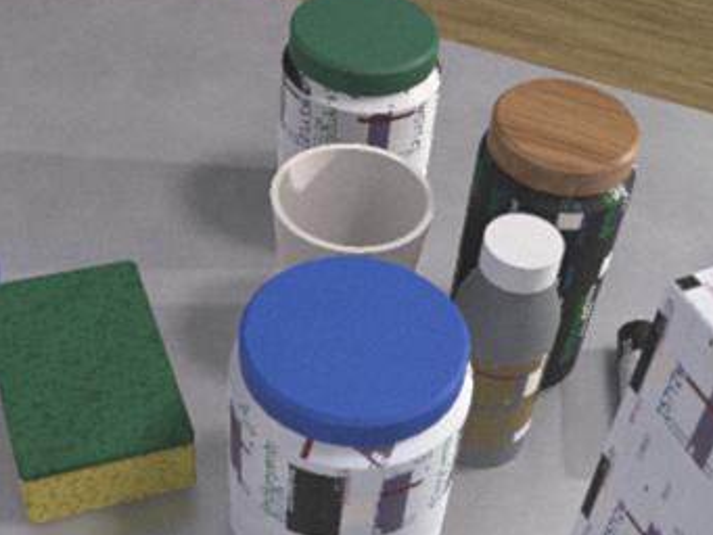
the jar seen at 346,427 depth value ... 382 mm
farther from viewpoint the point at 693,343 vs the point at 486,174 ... the point at 486,174
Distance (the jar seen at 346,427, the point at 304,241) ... 117 mm
